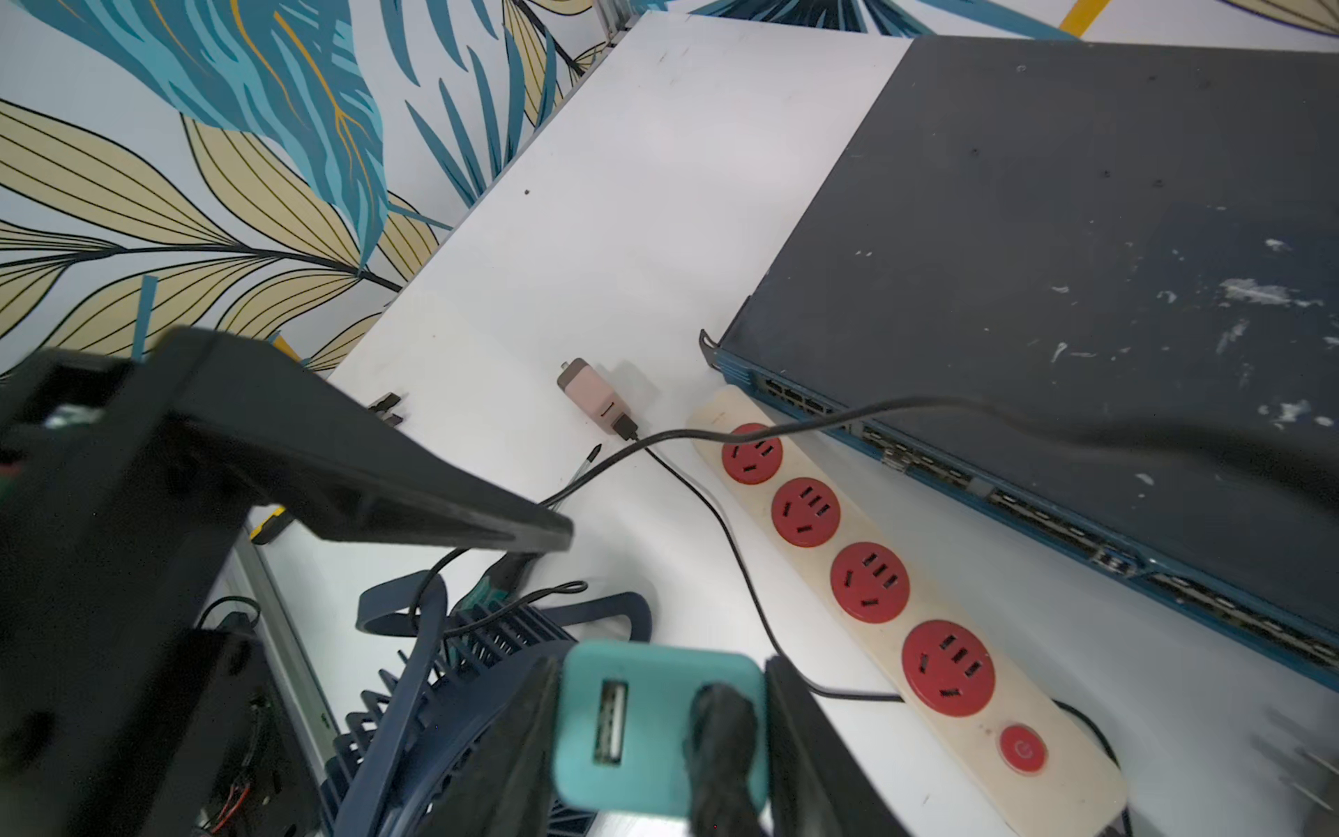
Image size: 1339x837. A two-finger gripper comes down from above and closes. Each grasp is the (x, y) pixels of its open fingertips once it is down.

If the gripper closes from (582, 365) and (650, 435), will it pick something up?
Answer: Yes

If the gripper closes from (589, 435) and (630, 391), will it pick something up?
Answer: Yes

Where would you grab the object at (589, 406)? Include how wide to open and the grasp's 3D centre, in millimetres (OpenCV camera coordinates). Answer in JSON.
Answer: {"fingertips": [[587, 435], [630, 388]], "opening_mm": 47, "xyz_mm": [-38, 0, 359]}

